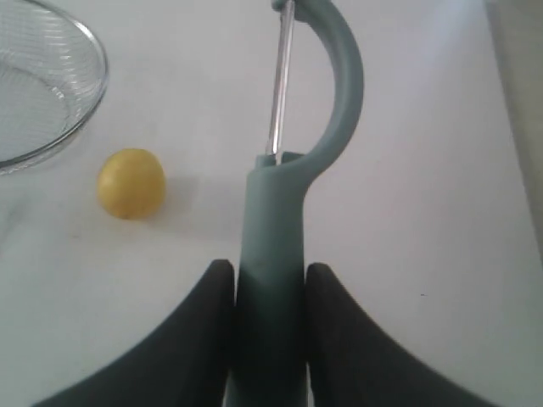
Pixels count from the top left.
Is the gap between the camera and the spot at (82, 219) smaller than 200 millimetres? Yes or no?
No.
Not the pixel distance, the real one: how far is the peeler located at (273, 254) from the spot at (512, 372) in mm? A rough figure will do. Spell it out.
Three hundred forty-nine millimetres.
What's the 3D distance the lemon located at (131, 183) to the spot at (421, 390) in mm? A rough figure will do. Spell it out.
Three hundred ten millimetres.
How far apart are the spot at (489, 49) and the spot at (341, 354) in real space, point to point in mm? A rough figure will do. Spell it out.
Six hundred fifteen millimetres.
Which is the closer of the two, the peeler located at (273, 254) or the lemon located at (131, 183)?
The peeler.
